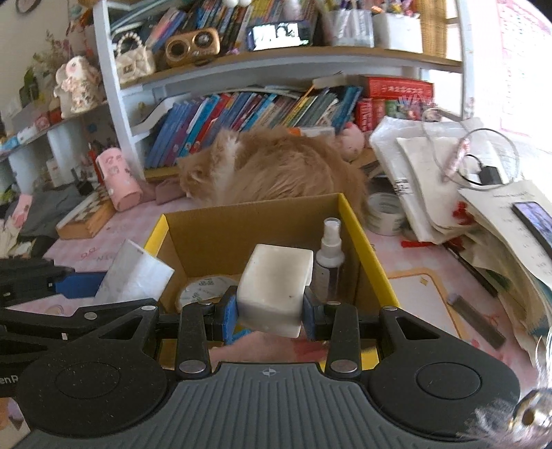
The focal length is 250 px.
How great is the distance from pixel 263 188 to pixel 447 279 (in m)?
0.33

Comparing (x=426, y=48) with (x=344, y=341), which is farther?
(x=426, y=48)

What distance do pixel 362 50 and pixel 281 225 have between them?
18.10 inches

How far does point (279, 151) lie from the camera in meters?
0.45

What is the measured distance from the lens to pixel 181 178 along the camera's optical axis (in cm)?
57.7

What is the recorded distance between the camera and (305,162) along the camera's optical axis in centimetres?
42.3

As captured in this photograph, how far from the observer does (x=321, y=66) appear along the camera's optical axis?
0.68 m

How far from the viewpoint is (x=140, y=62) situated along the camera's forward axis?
50.7 cm

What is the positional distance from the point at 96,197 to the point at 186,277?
0.48 meters

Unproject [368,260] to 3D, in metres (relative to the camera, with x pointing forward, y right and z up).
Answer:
(0.224, 0.094, -0.028)

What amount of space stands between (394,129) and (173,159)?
615mm

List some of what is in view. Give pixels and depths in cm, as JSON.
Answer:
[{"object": "spray bottle", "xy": [329, 259], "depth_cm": 27.9}, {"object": "white block", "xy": [274, 288], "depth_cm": 13.0}]

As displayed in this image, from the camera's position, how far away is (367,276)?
226 mm

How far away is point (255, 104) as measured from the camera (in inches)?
24.82

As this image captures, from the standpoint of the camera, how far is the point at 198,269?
38.0 centimetres

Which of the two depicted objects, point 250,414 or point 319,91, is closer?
point 250,414

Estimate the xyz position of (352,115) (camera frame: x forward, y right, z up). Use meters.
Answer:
(0.629, 0.234, 0.310)
